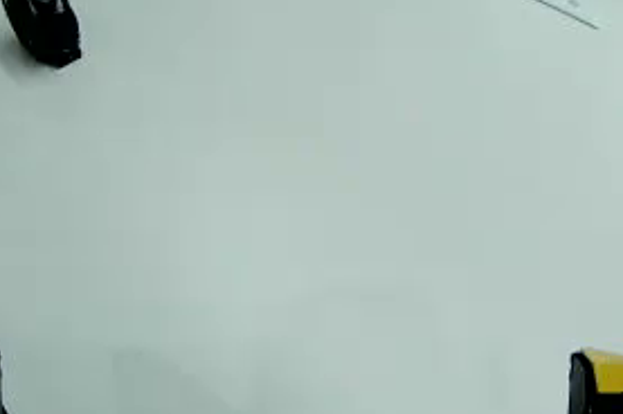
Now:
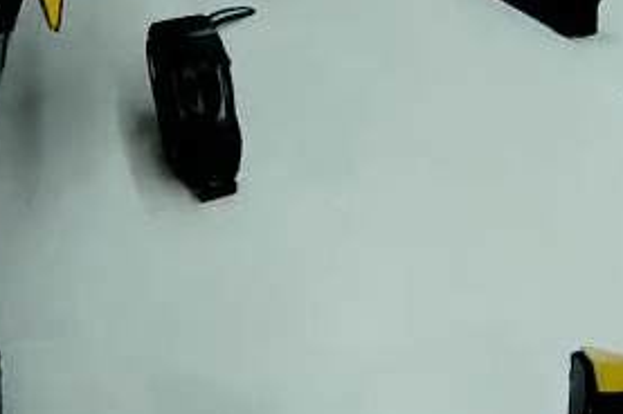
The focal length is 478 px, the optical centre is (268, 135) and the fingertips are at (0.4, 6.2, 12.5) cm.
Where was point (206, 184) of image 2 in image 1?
[60, 57]
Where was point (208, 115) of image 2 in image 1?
[50, 5]
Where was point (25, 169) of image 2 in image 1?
out of view
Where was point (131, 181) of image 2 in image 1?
[5, 75]
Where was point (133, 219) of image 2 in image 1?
[6, 100]
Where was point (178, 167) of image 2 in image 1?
[36, 51]
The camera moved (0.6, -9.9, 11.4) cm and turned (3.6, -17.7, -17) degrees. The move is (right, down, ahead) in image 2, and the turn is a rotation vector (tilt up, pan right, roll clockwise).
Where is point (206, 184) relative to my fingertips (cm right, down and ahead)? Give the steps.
Same point in image 1: (60, 57)
Lens distortion: too large to triangulate
Estimated depth ~ 28.1 cm
Right of the camera = (x - centre x) * depth / focal length = (206 - 268) * 28.1 / 478 = -3.6 cm
Down from the camera = (y - centre y) * depth / focal length = (184 - 135) * 28.1 / 478 = 2.9 cm
From the fingertips = (right, down, depth) - fingertips = (-3.6, 2.9, 28.1) - (0.4, 6.2, 12.5) = (-4.0, -3.3, 15.6) cm
If I closed now, would that point be between the fingertips? no
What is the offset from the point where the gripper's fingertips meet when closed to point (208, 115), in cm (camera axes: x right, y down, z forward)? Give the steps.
Same point in image 1: (50, 5)
Lens distortion: too large to triangulate
Estimated depth ~ 26.7 cm
Right of the camera = (x - centre x) * depth / focal length = (208 - 268) * 26.7 / 478 = -3.4 cm
Down from the camera = (y - centre y) * depth / focal length = (115 - 135) * 26.7 / 478 = -1.1 cm
From the fingertips = (right, down, depth) - fingertips = (-3.4, -1.1, 26.7) - (0.4, 6.2, 12.5) = (-3.8, -7.3, 14.2) cm
If I closed now, would that point be between the fingertips? no
